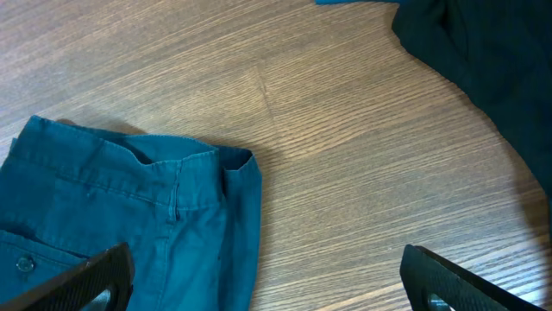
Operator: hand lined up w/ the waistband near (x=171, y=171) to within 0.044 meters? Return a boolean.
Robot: false
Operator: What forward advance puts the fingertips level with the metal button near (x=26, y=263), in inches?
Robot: 5.0 inches
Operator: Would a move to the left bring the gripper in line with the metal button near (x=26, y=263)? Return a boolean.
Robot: true
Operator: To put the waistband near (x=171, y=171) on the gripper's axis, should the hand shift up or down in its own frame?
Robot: down
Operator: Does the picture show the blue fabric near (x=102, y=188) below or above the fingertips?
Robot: above
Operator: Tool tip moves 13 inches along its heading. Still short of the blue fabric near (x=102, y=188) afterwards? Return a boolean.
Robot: false
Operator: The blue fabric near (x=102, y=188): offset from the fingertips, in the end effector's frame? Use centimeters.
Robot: left: 16.6 centimeters, then down: 7.0 centimeters, then forward: 15.7 centimeters
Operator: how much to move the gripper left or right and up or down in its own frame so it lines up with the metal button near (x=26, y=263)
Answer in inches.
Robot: left: 9.4 inches, then down: 5.3 inches
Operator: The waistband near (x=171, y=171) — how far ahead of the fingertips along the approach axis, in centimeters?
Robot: 15.5 centimeters
